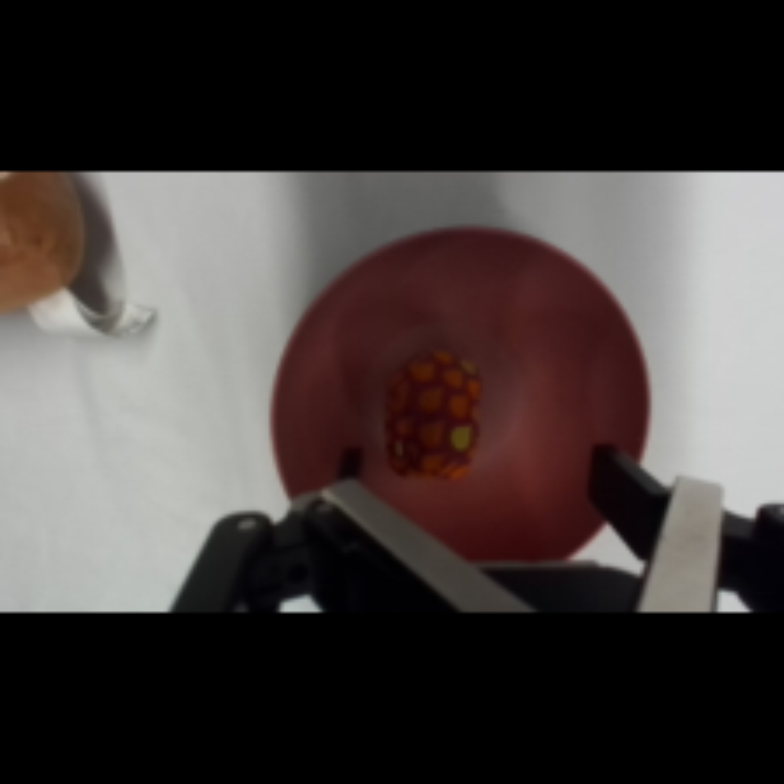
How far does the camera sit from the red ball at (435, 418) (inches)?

7.7 in

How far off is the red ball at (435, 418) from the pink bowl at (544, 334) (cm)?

7.9 cm

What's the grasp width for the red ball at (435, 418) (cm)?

4.3 cm

